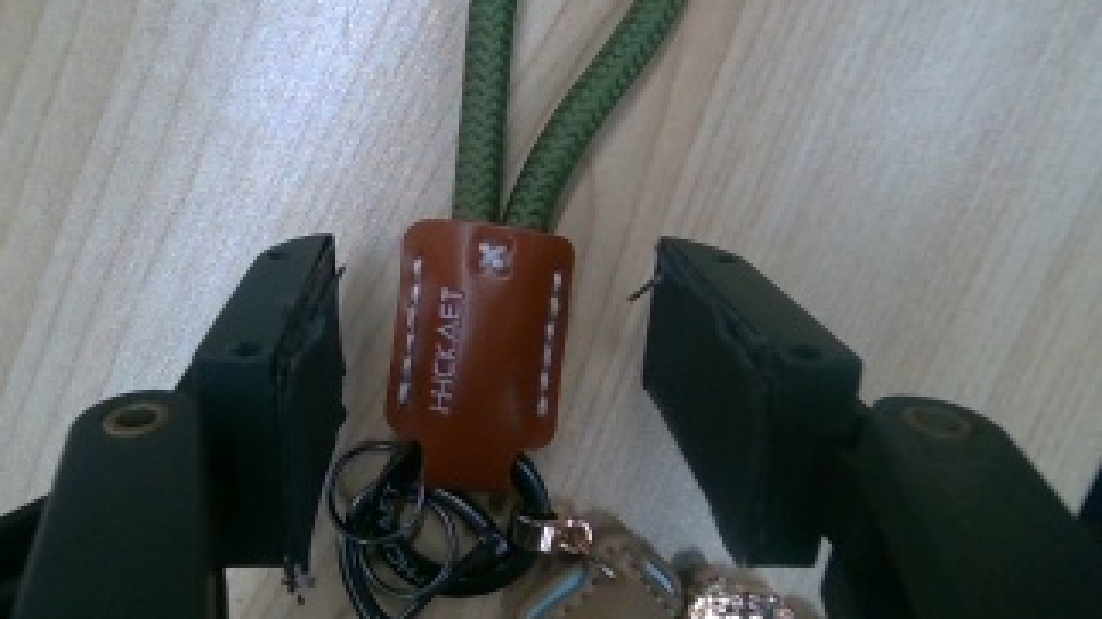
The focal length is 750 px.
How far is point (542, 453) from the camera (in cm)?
12.3
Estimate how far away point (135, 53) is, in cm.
11.9
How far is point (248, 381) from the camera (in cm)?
7.4
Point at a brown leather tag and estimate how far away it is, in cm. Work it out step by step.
Pixel: (480, 323)
Edges: (463, 488), (491, 226)
Size in pixels = sqrt((491 - 463)^2 + (488 - 226)^2) = 263 px
True size: about 4.0 cm
Depth = focal length * true size / size in pixels = 750 * 4.0 / 263 = 11.4 cm
